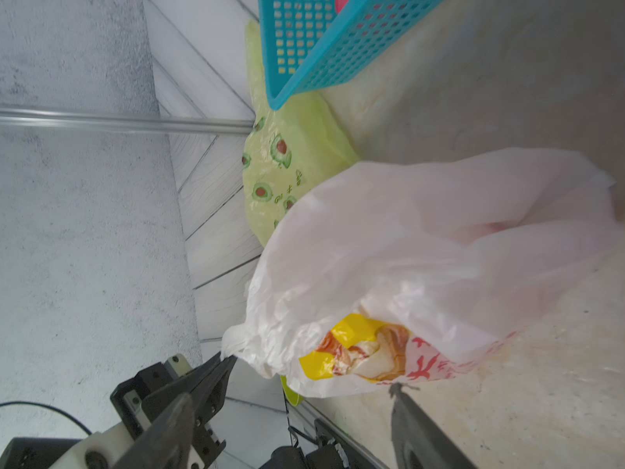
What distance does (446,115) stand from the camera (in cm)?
24.9

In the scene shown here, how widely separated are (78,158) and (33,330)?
1.244 feet

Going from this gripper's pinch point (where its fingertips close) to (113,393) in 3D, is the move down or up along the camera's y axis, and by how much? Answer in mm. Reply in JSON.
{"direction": "down", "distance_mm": 72}

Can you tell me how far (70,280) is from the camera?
0.563m

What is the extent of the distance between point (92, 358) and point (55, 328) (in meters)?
0.101

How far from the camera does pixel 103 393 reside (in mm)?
565

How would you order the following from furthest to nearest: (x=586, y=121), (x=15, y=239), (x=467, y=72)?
1. (x=15, y=239)
2. (x=467, y=72)
3. (x=586, y=121)

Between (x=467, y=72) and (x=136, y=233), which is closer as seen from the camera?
(x=467, y=72)

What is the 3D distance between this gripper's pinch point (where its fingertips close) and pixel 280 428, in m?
0.677

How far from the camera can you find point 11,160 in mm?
541

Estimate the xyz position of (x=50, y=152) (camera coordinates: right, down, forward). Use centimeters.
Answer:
(-61.6, -18.0, 58.0)

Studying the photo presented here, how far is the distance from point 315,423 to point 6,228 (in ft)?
2.487

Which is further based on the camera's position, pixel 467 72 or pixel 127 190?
pixel 127 190

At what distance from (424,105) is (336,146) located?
113mm

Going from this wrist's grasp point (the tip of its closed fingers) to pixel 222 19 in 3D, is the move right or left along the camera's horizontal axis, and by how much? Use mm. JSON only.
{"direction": "left", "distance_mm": 158}

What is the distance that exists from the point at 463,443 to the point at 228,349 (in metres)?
0.247

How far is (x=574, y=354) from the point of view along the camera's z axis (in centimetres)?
18.6

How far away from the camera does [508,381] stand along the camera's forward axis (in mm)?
222

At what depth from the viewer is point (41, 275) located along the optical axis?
1.762ft

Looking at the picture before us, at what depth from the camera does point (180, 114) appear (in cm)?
69.3

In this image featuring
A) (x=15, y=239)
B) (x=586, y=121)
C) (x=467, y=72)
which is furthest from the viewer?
(x=15, y=239)

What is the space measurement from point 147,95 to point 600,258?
81.8 centimetres

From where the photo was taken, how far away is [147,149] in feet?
2.266

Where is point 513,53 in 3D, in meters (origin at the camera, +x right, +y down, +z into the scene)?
(0.141, -0.119, 0.204)

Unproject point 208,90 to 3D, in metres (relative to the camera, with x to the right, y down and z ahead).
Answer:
(-0.253, -0.322, 0.629)

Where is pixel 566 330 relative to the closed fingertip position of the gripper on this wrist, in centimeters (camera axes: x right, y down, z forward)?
(17.8, 0.6, 9.6)

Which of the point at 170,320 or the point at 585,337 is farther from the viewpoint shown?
the point at 170,320
